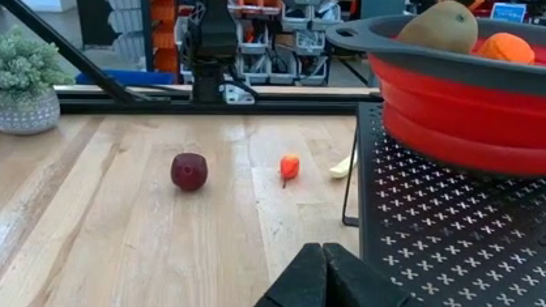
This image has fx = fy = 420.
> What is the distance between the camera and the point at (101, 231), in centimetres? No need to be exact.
I'd estimate 43 cm.
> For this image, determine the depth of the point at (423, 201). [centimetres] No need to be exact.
Depth: 25 cm.
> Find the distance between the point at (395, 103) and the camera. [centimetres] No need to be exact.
Looks like 30 cm.
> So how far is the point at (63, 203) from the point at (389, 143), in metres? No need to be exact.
They're about 0.37 m apart.
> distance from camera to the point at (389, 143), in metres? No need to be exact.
Roughly 0.33 m from the viewpoint.
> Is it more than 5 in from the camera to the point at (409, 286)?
yes
